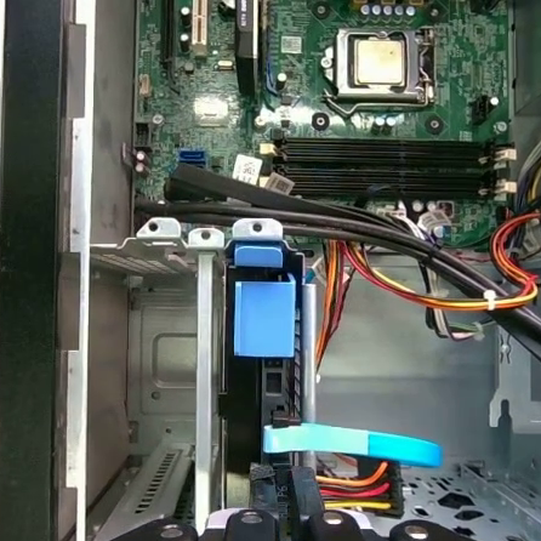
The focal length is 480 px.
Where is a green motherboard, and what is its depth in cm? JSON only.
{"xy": [193, 108], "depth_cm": 30.9}
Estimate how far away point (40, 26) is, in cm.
15.1
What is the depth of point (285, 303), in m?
0.167
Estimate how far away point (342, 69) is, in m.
0.307
